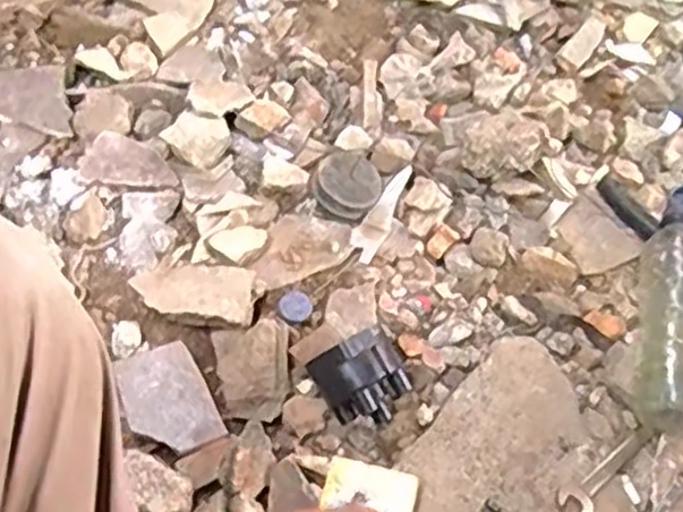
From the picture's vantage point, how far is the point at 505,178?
787mm

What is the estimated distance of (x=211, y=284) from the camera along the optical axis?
0.693 meters

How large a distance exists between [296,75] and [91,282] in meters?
0.314

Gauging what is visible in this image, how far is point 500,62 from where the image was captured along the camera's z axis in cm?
87.9

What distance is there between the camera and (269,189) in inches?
30.26

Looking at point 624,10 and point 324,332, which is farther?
point 624,10

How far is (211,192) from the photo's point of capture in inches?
29.87

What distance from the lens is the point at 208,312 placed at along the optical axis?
67.3 centimetres

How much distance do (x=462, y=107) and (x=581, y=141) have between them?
0.132m

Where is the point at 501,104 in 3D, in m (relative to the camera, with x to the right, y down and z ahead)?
(0.171, -0.162, 0.837)

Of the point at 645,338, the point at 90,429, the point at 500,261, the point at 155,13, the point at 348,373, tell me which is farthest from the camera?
the point at 155,13

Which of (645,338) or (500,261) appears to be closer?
(645,338)

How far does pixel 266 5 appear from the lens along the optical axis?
2.925 feet

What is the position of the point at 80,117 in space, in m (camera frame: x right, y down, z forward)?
(-0.259, -0.138, 0.779)

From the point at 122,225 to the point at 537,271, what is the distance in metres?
0.399

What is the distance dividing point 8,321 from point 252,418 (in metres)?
0.368

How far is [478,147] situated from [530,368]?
223 millimetres

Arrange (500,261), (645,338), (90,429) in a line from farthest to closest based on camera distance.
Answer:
(500,261) → (645,338) → (90,429)

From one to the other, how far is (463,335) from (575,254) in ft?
0.492

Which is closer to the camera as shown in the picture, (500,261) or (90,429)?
(90,429)

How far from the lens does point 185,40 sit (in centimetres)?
85.6

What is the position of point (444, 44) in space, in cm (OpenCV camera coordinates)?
(11.6, -23.7, 87.7)

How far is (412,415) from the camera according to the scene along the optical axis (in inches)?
26.14
